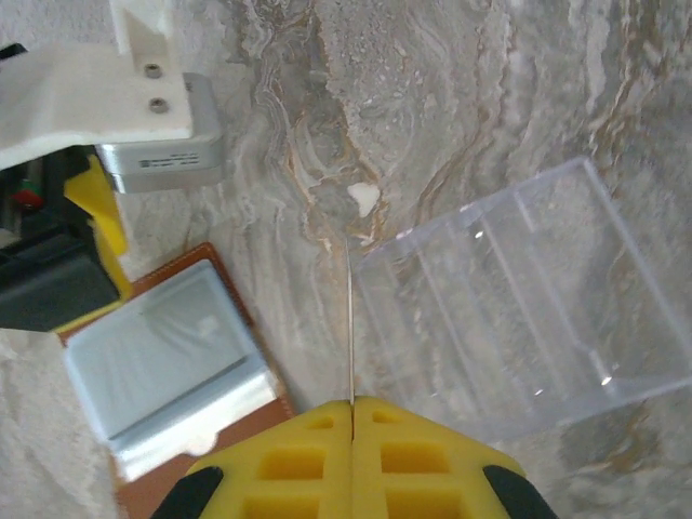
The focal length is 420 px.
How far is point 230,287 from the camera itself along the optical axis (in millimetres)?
250

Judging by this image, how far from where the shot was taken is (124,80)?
14.4 cm

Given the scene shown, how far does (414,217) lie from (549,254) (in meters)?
0.080

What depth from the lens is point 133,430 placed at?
22.2 centimetres

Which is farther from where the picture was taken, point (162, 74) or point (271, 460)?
point (162, 74)

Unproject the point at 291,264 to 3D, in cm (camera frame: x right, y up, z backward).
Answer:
(-3.3, -0.3, -25.1)

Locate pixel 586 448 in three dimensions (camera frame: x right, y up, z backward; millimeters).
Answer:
(125, -99, -219)

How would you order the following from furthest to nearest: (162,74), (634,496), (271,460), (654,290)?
(654,290), (634,496), (162,74), (271,460)

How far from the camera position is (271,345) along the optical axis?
242 mm

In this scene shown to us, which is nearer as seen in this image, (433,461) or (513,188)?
(433,461)

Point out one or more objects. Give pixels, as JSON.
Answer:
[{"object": "clear tray", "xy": [519, 324]}]

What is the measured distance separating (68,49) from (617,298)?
281 millimetres

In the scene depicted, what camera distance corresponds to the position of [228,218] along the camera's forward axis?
0.260 m

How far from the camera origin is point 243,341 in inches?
8.97

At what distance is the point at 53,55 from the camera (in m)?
0.146

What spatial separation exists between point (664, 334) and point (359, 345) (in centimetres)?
16.7

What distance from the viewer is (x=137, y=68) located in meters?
0.148

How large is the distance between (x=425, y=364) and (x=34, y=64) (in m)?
0.215
